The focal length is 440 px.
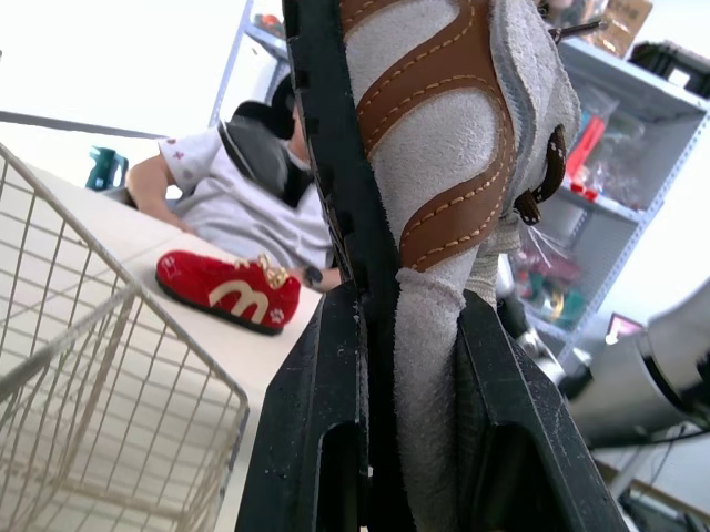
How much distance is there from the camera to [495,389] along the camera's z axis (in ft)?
0.20

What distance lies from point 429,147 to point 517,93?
0.074 feet

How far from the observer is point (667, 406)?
27.6 cm

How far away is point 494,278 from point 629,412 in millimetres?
262

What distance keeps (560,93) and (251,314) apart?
43.7cm

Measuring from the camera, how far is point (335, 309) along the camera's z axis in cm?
7.8

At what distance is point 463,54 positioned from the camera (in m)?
0.09

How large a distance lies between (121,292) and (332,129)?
13.6 centimetres

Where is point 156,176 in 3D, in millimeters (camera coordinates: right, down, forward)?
(-490, -215, 1058)

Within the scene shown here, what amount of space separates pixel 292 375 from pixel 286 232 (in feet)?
3.19

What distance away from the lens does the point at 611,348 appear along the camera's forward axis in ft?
1.04

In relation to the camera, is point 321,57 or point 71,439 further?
point 71,439

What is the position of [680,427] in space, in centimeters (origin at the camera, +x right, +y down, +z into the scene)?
(22.0, 11.1, 29.4)

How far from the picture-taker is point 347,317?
0.07 metres

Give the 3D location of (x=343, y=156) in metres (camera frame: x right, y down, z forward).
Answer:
(-0.003, -0.023, 0.092)

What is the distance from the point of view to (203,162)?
1.11 m

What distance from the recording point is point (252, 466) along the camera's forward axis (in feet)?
0.19

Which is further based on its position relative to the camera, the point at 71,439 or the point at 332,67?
the point at 71,439

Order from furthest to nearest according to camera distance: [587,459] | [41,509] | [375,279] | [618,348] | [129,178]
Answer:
[129,178] → [618,348] → [41,509] → [375,279] → [587,459]

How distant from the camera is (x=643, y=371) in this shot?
0.29m

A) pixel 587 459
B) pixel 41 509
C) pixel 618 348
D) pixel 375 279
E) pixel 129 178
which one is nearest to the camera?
pixel 587 459

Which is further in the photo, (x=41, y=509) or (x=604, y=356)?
(x=604, y=356)

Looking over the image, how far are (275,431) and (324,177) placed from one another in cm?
5.3
